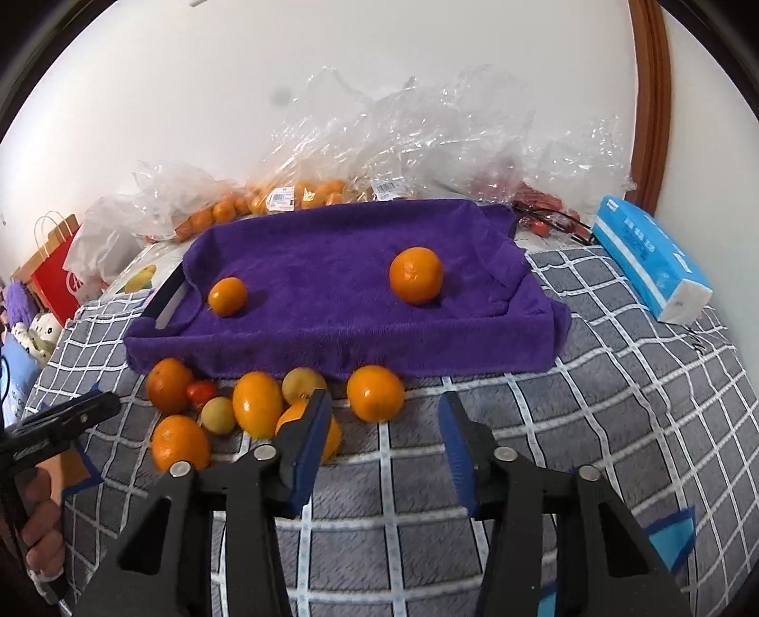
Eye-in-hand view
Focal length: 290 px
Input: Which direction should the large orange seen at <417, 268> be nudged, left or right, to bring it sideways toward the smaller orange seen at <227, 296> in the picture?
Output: Left.
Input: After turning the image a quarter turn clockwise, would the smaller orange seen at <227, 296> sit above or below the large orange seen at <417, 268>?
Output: Above.
